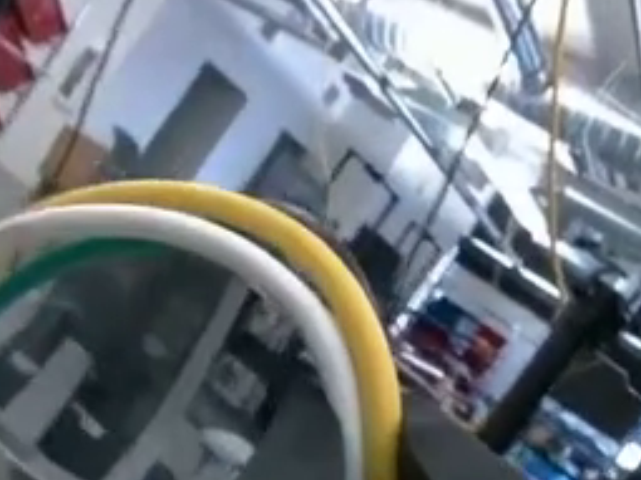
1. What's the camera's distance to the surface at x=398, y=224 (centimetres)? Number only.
445.3
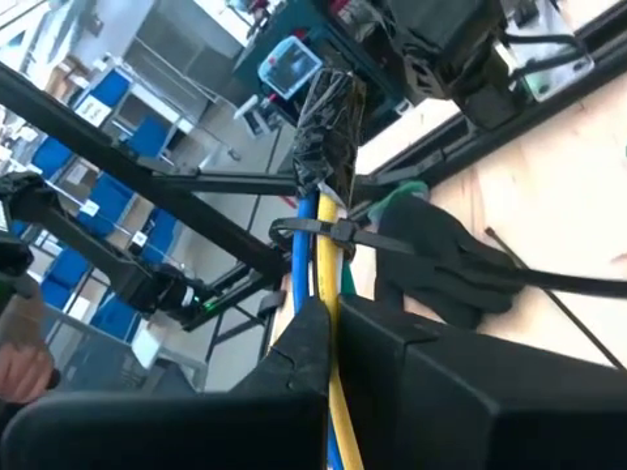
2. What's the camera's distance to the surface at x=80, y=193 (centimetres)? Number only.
339.5
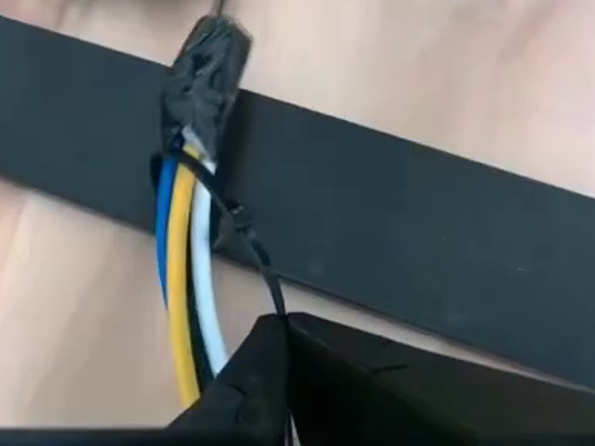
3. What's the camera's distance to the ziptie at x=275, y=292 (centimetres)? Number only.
14.5
